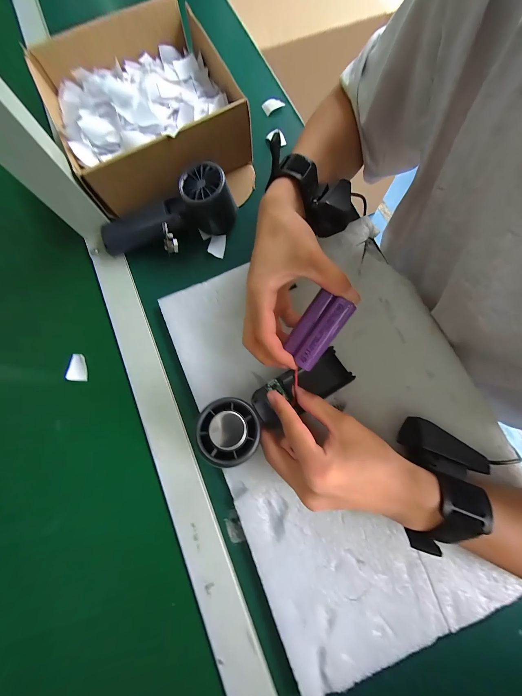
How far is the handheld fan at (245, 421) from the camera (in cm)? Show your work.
Edge pixels: (200, 452), (334, 351)
Physical size ≈ 16.0 cm
Apparent size = sqrt((334 - 200)^2 + (452 - 351)^2) = 168 px
Focal length ≈ 240 px
Depth = focal length * physical size / apparent size = 240 * 16.0 / 168 = 22.9 cm
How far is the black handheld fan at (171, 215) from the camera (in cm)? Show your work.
Edge pixels: (101, 241), (230, 192)
Physical size ≈ 16.3 cm
Apparent size = sqrt((230 - 101)^2 + (241 - 192)^2) = 138 px
Depth = focal length * physical size / apparent size = 240 * 16.3 / 138 = 28.3 cm
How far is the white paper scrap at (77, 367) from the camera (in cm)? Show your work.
Edge pixels: (76, 353), (76, 382)
Physical size ≈ 3.3 cm
Apparent size = 382 - 353 = 29 px
Depth = focal length * physical size / apparent size = 240 * 3.3 / 29 = 27.3 cm
